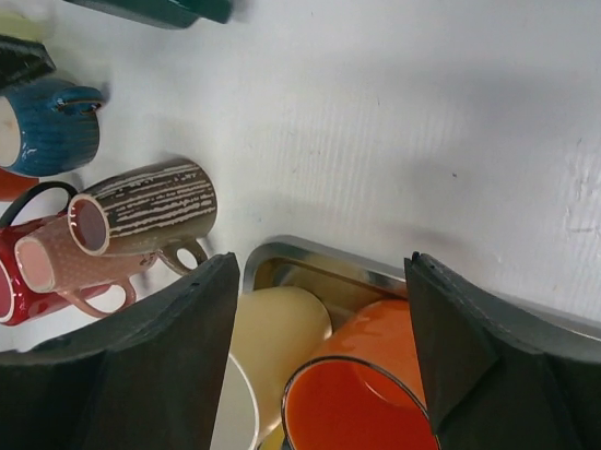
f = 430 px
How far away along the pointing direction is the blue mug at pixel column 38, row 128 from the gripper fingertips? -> 18.1 cm forward.
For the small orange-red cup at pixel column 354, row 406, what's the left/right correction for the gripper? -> 1.9 cm to the right, more or less.
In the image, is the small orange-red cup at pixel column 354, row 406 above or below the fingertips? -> In the image, the small orange-red cup at pixel column 354, row 406 is below the fingertips.
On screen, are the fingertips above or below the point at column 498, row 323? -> The fingertips appear above the point at column 498, row 323 in the photo.
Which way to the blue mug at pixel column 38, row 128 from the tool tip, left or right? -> Left, judging by the image.
